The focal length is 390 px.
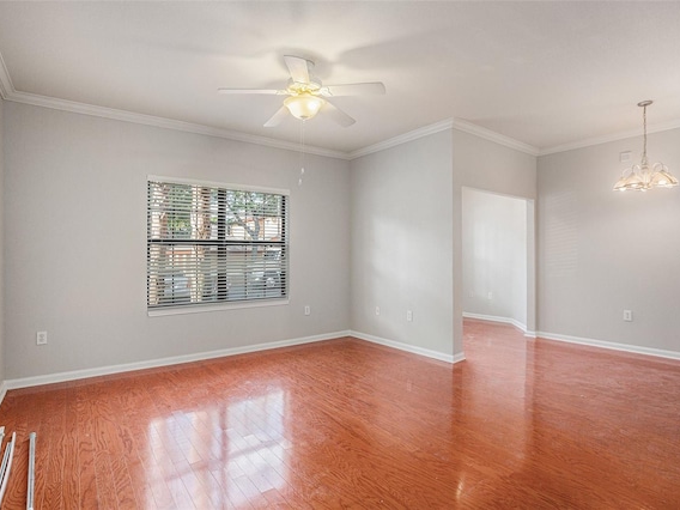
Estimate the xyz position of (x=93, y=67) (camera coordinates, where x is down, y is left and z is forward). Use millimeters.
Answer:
(-1488, 1954, 3092)

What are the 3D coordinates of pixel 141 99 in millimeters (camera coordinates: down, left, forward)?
(-1485, 1897, 3727)

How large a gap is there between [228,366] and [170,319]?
0.84 m

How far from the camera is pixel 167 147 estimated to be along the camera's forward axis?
4.34m

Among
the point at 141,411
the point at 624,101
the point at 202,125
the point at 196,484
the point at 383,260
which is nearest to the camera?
the point at 196,484

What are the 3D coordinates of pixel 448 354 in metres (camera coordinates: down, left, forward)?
(1.14, -1.24, 4.44)

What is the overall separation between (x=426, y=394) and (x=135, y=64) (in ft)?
11.9

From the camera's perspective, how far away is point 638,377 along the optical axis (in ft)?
12.6

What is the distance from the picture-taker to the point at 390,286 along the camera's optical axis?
5.20 metres

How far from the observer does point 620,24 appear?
2.52 m

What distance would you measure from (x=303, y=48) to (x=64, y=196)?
2753 millimetres

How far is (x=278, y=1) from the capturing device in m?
2.30

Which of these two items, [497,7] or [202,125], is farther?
[202,125]

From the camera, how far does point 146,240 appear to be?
419cm

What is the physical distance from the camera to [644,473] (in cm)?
219

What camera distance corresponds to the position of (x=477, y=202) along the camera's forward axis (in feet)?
24.5

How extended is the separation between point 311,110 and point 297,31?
58cm

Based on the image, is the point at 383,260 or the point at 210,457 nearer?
the point at 210,457

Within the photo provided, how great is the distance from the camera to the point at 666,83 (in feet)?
11.2

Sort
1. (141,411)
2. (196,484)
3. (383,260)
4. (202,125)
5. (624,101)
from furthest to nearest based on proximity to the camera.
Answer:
1. (383,260)
2. (202,125)
3. (624,101)
4. (141,411)
5. (196,484)

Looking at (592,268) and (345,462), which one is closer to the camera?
(345,462)

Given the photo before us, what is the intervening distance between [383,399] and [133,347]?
2690mm

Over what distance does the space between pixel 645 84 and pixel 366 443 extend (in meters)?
3.83
